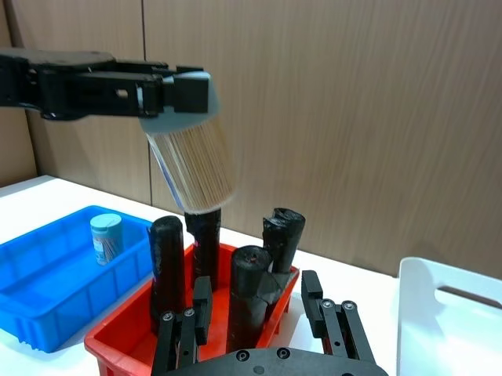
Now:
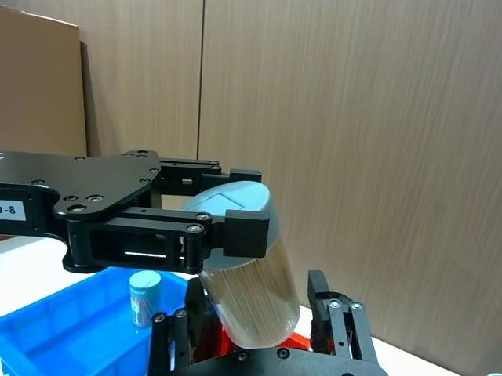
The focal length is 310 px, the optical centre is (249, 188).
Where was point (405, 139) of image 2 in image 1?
[339, 74]
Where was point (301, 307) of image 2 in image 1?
[257, 240]
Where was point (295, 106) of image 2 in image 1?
[240, 48]
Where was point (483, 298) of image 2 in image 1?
[404, 208]
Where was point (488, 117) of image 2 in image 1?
[405, 50]
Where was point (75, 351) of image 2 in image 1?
[43, 290]
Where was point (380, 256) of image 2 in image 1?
[322, 184]
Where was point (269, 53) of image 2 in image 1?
out of view
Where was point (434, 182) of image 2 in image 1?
[364, 111]
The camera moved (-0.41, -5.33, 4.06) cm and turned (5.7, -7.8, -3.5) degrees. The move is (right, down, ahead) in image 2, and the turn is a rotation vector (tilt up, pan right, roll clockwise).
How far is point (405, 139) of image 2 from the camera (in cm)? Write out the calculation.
Same point in image 1: (339, 74)
Lens distortion: small
Without the rotation = (339, 74) rotated by (-5.7, 7.8, 3.5) degrees = (389, 110)
Shift in y = 110 - 139 = -29 px
Pixels from centre = 110 - 188 = -78 px
Depth = (focal length * move down - pixels from centre * move ahead) / shift = (310 * (-5.33) - (-78) * 4.06) / (-29) = (-1652.3 - (-316.68)) / (-29) = -1335.62 / (-29) = 46.1 cm
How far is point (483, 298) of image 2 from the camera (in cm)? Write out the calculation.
Same point in image 1: (404, 208)
Lens distortion: small
Without the rotation = (404, 208) rotated by (-5.7, 7.8, 3.5) degrees = (461, 254)
Shift in y = 254 - 298 = -44 px
Pixels from centre = 254 - 188 = 66 px
Depth = (focal length * move down - pixels from centre * move ahead) / shift = (310 * (-5.33) - 66 * 4.06) / (-44) = (-1652.3 - 267.96) / (-44) = -1920.26 / (-44) = 43.6 cm
